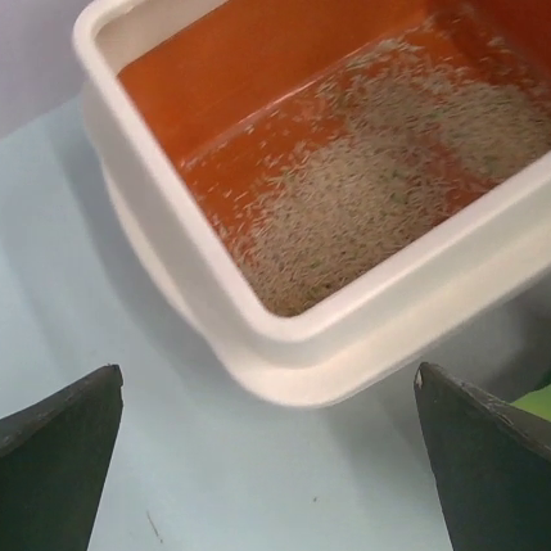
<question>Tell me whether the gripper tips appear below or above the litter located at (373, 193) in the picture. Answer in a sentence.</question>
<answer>The gripper tips appear below the litter located at (373, 193) in the picture.</answer>
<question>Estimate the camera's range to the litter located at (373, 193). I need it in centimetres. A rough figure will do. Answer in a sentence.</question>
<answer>The camera sees the litter located at (373, 193) at a depth of 41 cm.</answer>
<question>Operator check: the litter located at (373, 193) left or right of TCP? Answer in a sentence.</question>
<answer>Aligning the TCP with the litter located at (373, 193) requires a shift to the right.</answer>
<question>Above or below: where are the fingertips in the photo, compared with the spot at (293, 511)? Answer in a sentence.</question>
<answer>In the photo, the fingertips are above the spot at (293, 511).</answer>
